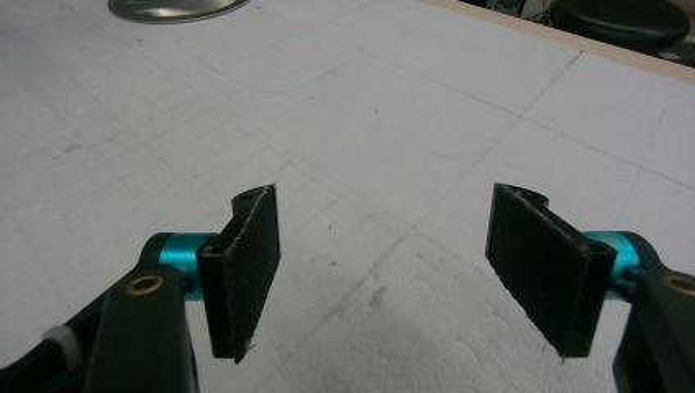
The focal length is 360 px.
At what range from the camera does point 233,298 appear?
6.8cm

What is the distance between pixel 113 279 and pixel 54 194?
73 millimetres

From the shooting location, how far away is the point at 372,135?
0.218 metres

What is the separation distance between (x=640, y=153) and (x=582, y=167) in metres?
0.041

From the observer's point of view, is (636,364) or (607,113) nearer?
(636,364)

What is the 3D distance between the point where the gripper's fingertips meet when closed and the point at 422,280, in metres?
0.053

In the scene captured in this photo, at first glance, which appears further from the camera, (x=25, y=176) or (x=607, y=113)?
(x=607, y=113)

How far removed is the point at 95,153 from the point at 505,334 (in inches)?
9.13

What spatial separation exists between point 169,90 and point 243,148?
91 mm

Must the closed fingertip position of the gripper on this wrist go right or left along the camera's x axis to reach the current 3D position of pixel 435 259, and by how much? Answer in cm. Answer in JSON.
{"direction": "right", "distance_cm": 3.0}

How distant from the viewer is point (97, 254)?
6.25 inches

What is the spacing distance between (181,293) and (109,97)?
24.5cm

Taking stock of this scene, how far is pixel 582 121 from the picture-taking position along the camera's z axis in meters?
0.227

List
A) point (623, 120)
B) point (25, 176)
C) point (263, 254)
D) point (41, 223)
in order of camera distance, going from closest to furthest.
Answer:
point (263, 254) → point (41, 223) → point (25, 176) → point (623, 120)

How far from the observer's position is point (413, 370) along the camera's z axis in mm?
126

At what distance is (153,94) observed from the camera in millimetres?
250

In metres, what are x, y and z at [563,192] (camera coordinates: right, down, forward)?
(0.113, -0.002, 0.185)

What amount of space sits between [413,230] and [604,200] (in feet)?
0.335

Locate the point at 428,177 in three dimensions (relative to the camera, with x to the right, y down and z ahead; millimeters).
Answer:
(44, -10, 193)

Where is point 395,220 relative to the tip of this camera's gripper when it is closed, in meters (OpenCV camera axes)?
(0.015, 0.005, 0.060)

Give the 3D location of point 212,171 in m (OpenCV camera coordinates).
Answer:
(-0.074, -0.014, 0.196)

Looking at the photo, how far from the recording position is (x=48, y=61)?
281mm

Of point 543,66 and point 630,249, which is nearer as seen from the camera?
point 630,249

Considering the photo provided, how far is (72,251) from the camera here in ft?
0.525

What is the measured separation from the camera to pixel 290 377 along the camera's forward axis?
124 millimetres

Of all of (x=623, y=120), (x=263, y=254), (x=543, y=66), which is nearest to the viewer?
(x=263, y=254)

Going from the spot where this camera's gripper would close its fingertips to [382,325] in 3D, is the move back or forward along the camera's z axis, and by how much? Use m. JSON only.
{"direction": "forward", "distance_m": 0.025}
